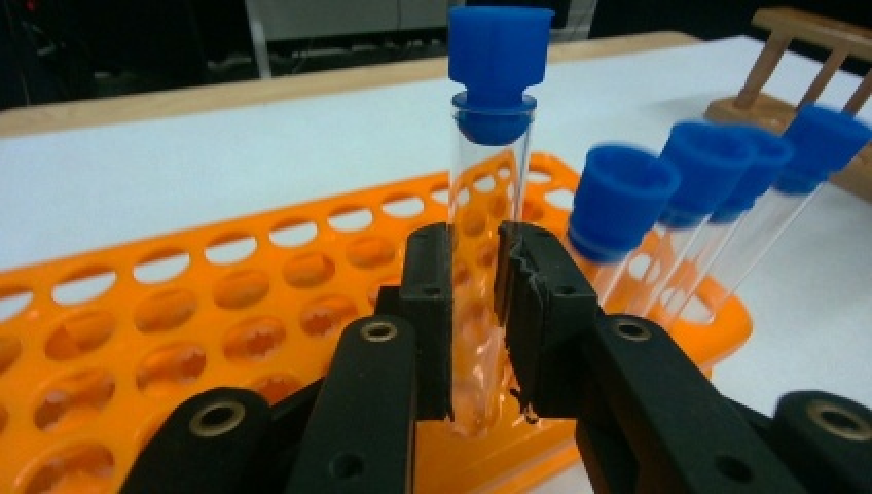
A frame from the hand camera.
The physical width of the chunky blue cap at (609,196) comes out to 1.4cm.
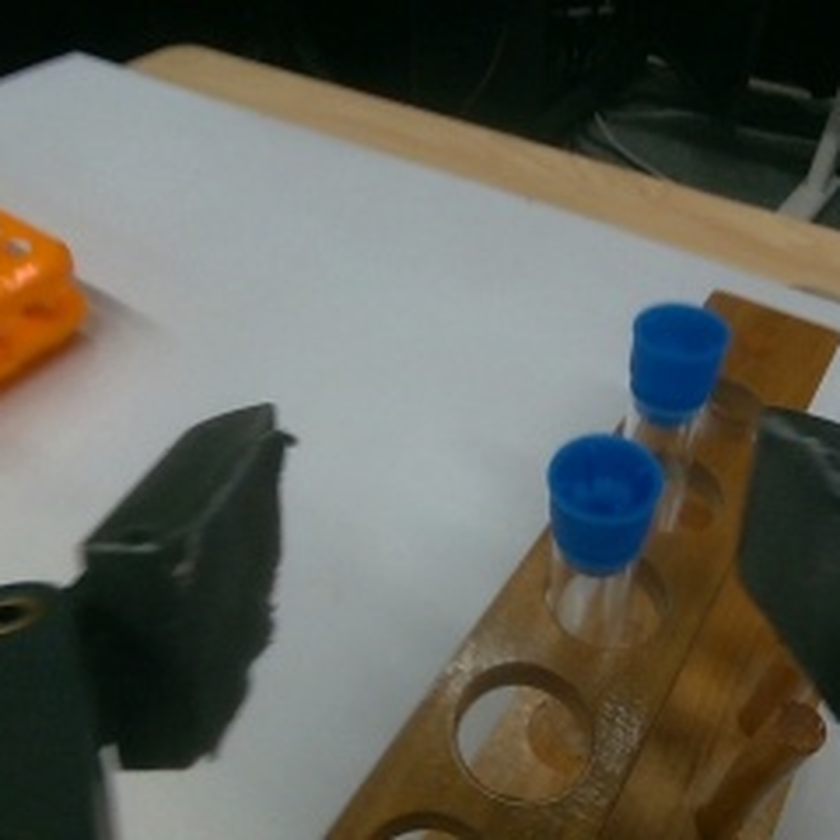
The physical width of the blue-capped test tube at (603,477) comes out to 1.3cm.
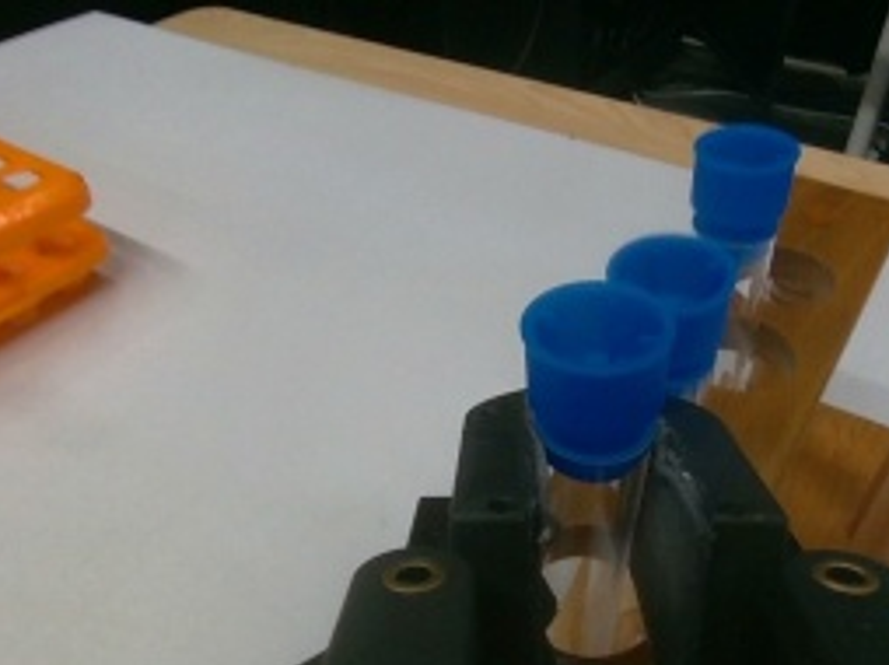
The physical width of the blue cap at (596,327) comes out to 1.2cm.
